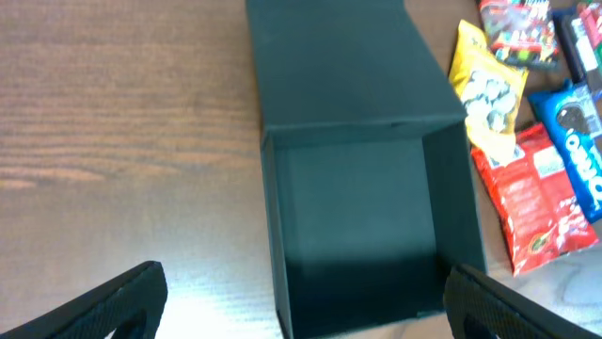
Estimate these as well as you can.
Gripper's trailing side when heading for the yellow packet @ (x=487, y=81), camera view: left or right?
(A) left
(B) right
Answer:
A
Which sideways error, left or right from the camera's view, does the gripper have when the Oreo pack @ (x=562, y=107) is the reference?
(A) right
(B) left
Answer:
B
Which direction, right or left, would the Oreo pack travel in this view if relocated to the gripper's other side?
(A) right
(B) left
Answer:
B
